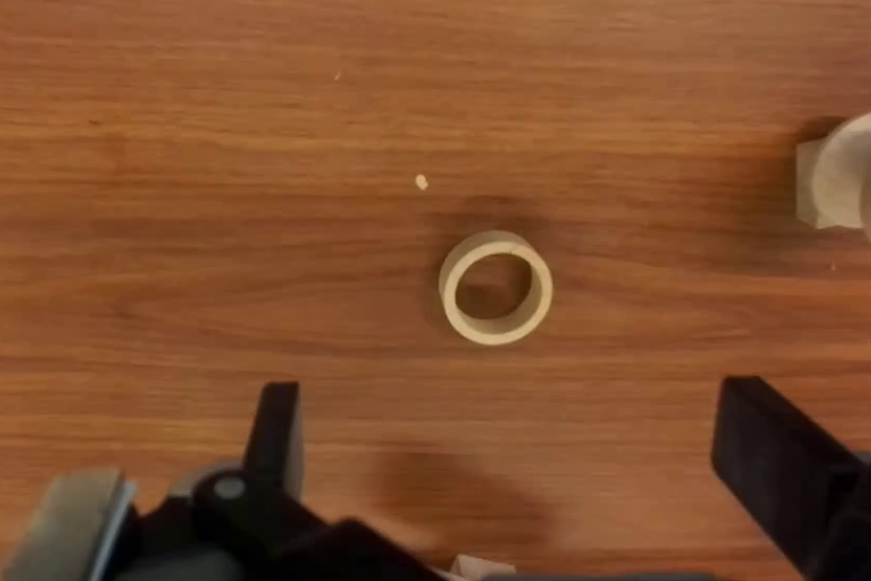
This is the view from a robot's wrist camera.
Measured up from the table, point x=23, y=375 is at 0.0 cm.
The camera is 27.8 cm above the table.
